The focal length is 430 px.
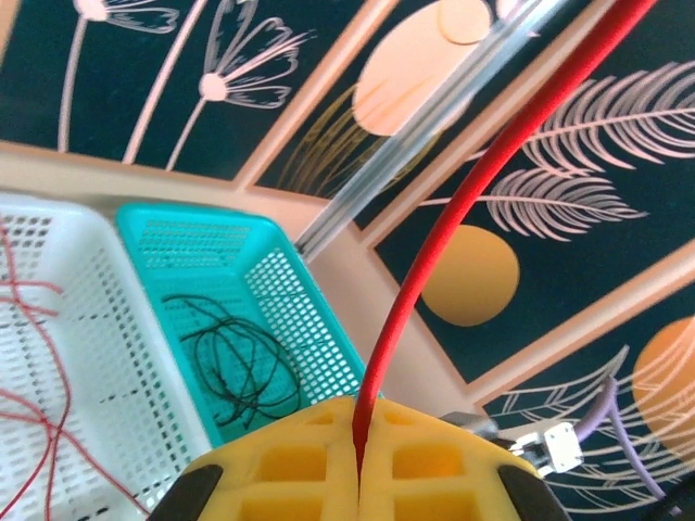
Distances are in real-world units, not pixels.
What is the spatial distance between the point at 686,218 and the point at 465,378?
15.92 inches

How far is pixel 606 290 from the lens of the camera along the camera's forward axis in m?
0.628

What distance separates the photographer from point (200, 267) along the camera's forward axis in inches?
25.22

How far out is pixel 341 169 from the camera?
0.791 m

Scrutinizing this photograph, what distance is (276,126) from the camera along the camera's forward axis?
61.0 cm

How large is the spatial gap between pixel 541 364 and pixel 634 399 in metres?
0.130

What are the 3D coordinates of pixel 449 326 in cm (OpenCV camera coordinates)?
(18.6, 11.3, 77.1)

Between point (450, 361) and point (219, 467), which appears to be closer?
point (219, 467)

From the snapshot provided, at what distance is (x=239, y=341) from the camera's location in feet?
1.985

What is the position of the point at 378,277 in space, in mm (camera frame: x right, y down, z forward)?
(65, 28, 851)

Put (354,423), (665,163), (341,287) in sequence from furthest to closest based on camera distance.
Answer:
(341,287) → (665,163) → (354,423)

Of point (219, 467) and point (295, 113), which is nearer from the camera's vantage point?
point (219, 467)

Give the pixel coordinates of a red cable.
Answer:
[433,250]

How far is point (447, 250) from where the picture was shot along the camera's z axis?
77.1 centimetres

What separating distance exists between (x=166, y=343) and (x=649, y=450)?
2.154 ft

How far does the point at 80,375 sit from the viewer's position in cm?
42.9

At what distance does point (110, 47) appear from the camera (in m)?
0.403

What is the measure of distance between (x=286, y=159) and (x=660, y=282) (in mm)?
572
